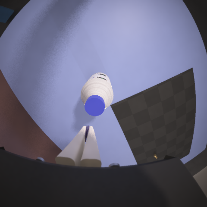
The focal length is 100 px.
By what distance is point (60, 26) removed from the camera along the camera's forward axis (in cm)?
23.6

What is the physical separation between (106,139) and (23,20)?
567mm

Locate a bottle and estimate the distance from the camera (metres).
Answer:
(98, 89), 0.173 metres

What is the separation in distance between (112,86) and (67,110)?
0.566ft

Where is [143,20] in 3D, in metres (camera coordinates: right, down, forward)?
(0.126, -0.246, 0.229)

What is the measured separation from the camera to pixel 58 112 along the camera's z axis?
0.353 m

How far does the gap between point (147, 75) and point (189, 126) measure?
1.157 ft

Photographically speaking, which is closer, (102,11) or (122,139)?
(102,11)

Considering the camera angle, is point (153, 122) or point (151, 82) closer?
point (151, 82)

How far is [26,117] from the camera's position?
464mm

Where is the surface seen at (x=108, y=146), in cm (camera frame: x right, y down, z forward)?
(2.5, 18.3, 41.5)

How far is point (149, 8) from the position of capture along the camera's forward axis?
0.682ft

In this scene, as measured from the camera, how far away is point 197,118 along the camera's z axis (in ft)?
1.192

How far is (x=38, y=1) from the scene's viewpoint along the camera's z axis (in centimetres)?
18.4

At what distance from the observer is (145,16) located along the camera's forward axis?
0.727 feet

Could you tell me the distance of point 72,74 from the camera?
0.300 m

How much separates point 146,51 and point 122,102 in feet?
0.588

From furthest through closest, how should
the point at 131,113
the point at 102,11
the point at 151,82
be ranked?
the point at 131,113 > the point at 151,82 > the point at 102,11
